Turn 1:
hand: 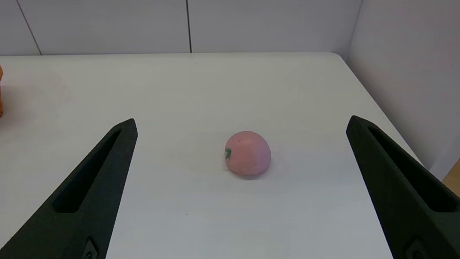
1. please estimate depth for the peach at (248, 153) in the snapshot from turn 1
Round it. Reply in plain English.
The image puts the peach at (248, 153) in the snapshot from turn 1 at a depth of 0.39 metres.
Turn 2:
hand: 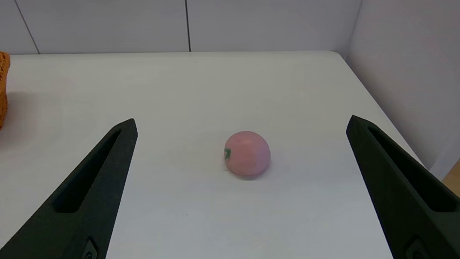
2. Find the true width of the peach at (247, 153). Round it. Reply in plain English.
The estimated width of the peach at (247, 153) is 0.07 metres.
